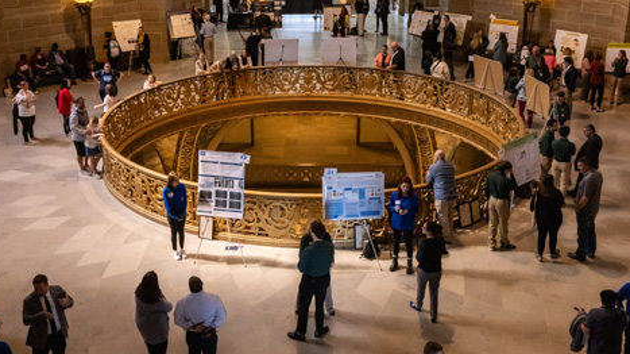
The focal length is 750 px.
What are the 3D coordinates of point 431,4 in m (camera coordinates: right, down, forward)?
(3.89, -5.78, 25.00)

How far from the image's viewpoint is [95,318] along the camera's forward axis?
896 centimetres

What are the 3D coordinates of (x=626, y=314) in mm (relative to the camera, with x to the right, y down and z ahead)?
(2932, 1284, 7177)

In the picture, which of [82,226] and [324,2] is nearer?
[82,226]

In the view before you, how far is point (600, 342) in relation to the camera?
704 cm

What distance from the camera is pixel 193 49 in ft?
76.6

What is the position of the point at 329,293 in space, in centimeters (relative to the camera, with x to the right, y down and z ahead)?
(17, 138, 896)

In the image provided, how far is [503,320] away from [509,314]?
18cm

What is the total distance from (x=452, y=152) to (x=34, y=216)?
1269cm

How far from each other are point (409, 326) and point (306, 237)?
1682mm

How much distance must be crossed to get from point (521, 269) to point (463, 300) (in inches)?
47.3

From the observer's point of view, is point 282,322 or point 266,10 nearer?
point 282,322

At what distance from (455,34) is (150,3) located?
8.49 metres

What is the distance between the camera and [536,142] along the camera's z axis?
11.4m

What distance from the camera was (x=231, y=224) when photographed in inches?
428

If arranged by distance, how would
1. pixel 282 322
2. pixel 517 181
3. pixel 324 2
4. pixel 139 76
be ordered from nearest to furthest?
pixel 282 322 < pixel 517 181 < pixel 139 76 < pixel 324 2

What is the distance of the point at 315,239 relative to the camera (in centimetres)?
822

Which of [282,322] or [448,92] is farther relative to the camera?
[448,92]

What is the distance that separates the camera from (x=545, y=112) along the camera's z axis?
1377cm

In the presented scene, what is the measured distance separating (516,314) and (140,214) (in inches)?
233

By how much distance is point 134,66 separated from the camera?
68.4 feet

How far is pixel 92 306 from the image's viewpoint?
923cm

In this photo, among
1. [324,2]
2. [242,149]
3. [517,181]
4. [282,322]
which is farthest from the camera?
[324,2]
